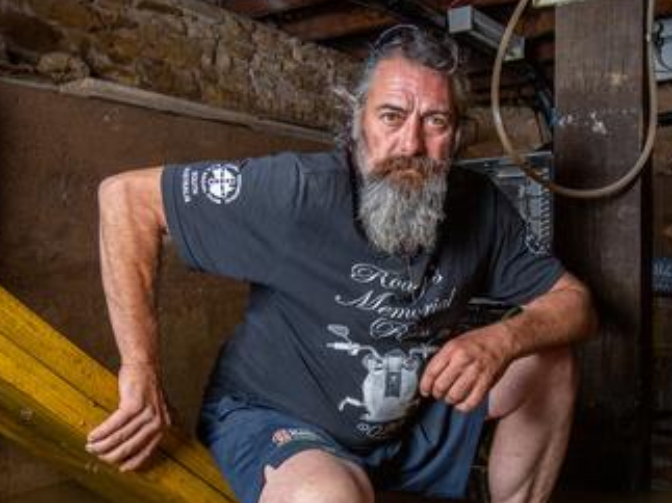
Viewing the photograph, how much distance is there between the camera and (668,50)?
485 cm

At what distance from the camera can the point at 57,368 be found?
1281 mm

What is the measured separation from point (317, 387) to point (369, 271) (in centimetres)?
26

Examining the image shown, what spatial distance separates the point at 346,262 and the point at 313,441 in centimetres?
35

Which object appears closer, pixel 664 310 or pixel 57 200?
pixel 57 200

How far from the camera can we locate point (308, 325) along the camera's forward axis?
4.87 ft

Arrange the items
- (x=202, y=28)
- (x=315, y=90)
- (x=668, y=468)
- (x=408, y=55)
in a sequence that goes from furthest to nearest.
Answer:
(x=315, y=90) > (x=202, y=28) > (x=668, y=468) > (x=408, y=55)

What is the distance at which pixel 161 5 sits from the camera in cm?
367

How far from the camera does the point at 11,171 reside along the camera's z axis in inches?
81.4

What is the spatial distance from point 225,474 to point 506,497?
631mm

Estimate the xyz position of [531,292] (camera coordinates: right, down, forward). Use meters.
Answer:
(0.44, 0.09, 1.61)

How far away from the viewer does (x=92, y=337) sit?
2.27 metres

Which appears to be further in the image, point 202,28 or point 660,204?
point 660,204

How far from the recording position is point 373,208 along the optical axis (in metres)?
1.44

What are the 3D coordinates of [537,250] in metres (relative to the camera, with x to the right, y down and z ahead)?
(0.46, 0.00, 1.65)

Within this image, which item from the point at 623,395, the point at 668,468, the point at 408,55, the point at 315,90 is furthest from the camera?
the point at 315,90

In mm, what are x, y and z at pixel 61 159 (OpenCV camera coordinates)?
(-836, -283, 2200)

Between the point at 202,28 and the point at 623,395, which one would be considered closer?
the point at 623,395

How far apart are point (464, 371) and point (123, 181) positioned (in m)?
0.74

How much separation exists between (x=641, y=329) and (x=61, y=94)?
1.80m

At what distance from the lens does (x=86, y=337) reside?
7.41 ft

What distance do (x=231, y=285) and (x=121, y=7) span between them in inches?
61.7

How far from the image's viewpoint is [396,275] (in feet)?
4.80
